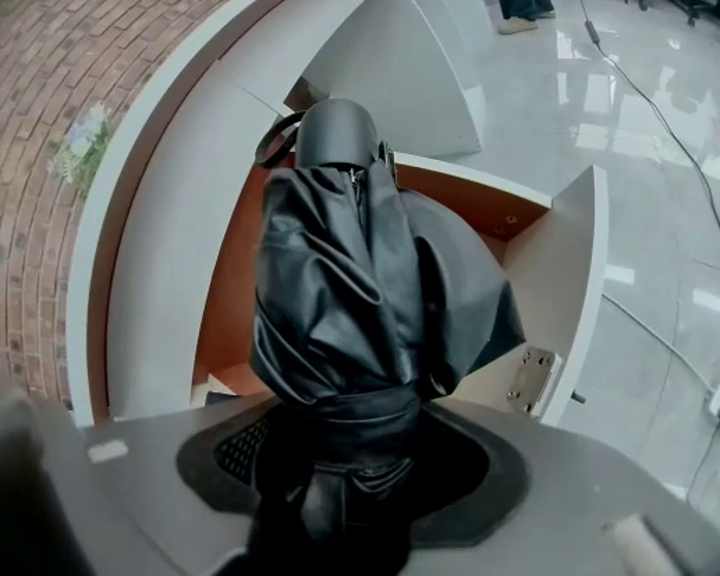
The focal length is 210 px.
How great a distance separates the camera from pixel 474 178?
0.156 meters

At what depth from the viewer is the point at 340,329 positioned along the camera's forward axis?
0.069 meters

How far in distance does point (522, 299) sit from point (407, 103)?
76.9cm

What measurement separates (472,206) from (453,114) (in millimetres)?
662

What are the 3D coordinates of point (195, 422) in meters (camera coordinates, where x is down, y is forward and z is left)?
(0.049, 0.056, 0.059)

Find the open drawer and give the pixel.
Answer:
(561, 292)

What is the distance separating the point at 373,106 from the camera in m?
0.636

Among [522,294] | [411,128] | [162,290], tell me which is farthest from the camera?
[411,128]

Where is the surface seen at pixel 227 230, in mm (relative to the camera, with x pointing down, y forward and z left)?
(-55, 175, 124)

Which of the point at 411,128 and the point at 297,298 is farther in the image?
the point at 411,128

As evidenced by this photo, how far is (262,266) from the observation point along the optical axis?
0.070 metres

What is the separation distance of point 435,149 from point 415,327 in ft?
3.194

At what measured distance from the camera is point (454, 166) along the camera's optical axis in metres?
0.158

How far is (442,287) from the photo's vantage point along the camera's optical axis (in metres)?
0.070

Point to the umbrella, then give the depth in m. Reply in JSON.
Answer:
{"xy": [353, 277], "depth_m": 0.067}

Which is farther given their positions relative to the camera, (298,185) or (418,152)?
(418,152)

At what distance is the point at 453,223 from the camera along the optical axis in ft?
0.253

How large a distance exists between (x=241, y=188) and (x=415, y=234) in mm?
162

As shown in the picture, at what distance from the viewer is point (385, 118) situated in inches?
27.16
